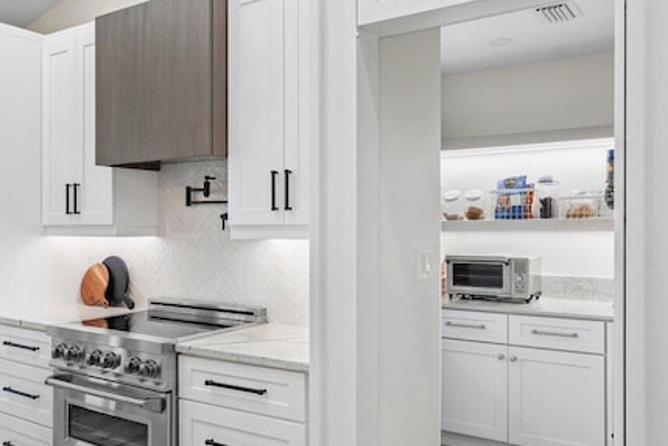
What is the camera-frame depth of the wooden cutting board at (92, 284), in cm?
367.2
